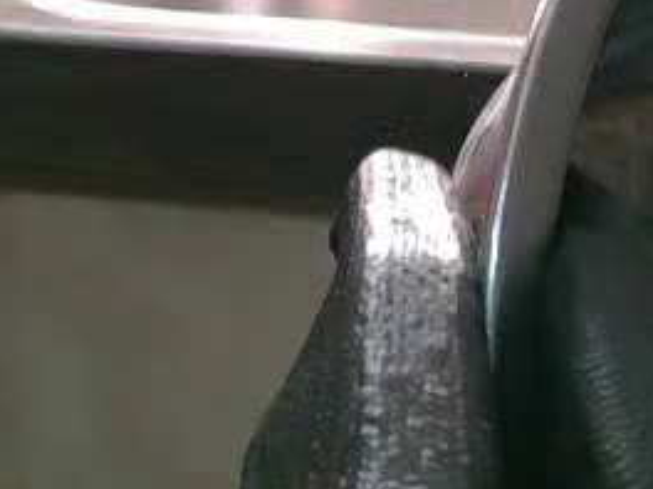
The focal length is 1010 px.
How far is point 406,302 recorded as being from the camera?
72 millimetres

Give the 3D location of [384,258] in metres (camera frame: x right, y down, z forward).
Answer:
(0.004, 0.001, 0.076)

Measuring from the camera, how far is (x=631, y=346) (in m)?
0.069

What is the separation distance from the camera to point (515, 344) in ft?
0.258

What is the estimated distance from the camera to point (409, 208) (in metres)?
0.082

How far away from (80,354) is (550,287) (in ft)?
1.885

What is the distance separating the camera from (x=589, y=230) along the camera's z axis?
81 millimetres

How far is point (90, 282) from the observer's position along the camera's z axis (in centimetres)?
59.9

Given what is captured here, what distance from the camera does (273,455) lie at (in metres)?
0.066

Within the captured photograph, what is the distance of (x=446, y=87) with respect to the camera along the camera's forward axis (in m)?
0.487

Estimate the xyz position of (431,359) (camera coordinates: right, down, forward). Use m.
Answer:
(0.007, 0.007, 0.067)

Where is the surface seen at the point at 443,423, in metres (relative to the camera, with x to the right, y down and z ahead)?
(0.007, 0.011, 0.063)

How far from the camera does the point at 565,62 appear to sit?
3.31 inches
